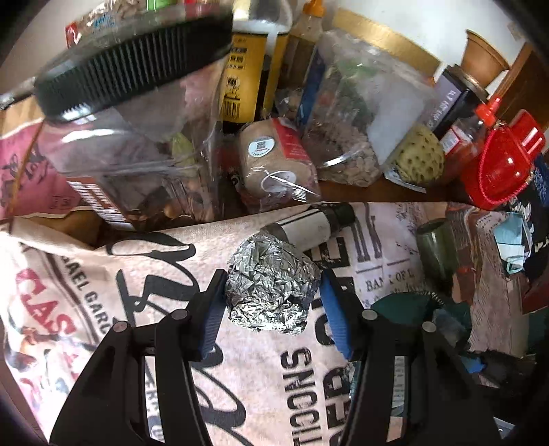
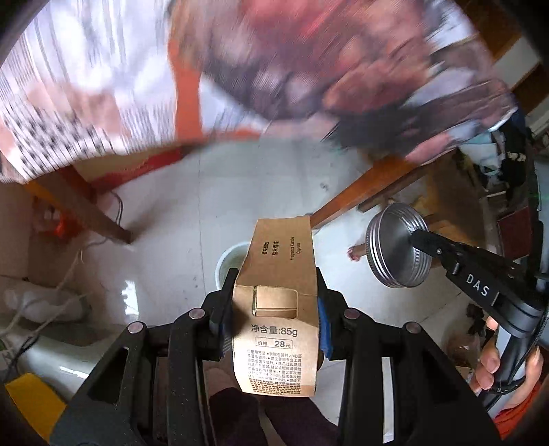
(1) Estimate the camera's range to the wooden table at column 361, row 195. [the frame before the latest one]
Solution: 8.5 in.
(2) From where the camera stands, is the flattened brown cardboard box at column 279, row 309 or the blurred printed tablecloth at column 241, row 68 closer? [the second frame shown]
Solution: The flattened brown cardboard box.
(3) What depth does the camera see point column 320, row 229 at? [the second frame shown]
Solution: 31.2 in.
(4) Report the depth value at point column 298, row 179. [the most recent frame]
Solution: 33.0 in.
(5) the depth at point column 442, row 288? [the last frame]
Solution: 35.8 in.
